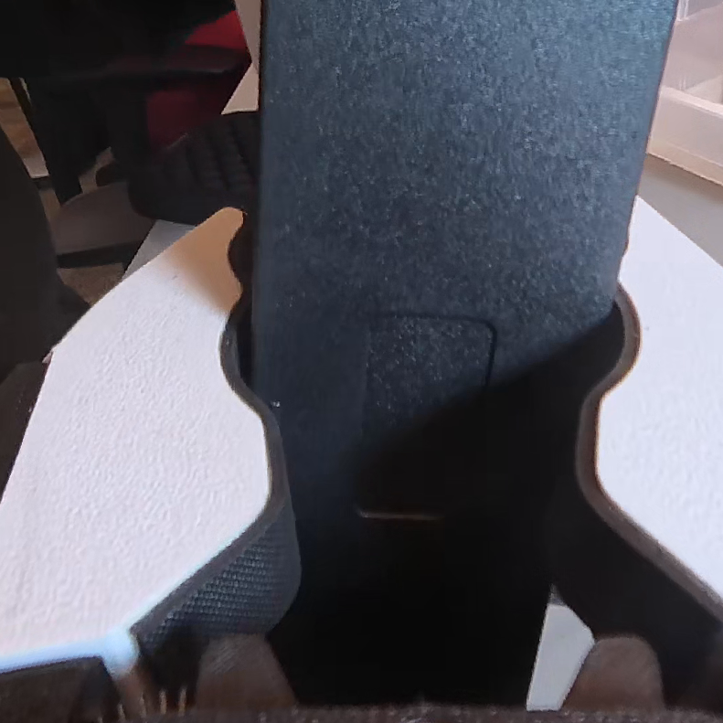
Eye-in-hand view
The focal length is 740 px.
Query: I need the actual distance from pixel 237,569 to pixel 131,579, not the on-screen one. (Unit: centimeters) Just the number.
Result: 0.9
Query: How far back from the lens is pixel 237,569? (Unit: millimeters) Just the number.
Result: 73
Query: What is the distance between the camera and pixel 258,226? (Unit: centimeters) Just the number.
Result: 8.6
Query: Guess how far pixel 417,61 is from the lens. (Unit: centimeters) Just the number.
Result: 7.6
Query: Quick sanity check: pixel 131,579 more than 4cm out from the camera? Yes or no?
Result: Yes
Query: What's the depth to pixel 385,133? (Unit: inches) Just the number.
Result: 3.2
